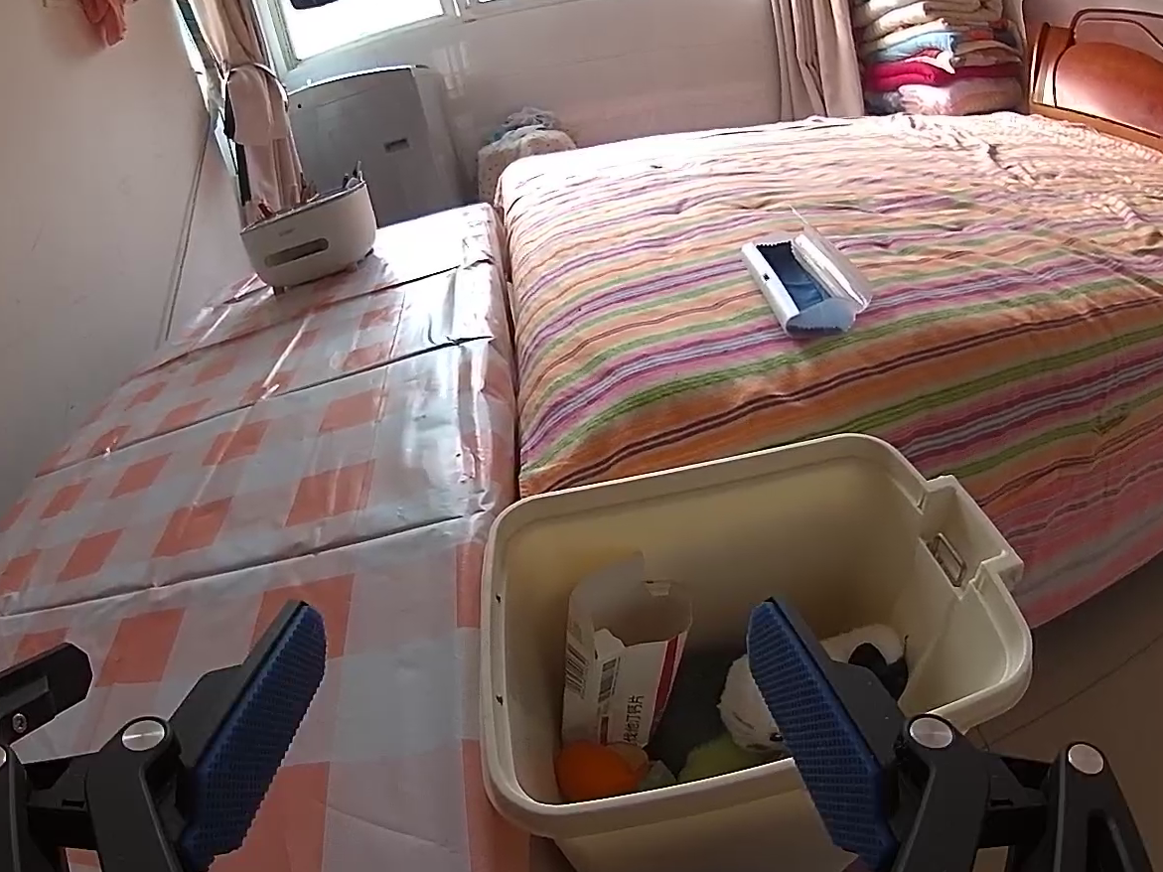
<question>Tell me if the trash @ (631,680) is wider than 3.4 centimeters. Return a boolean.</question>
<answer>True</answer>
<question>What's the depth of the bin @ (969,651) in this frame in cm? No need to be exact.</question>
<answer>21 centimeters</answer>
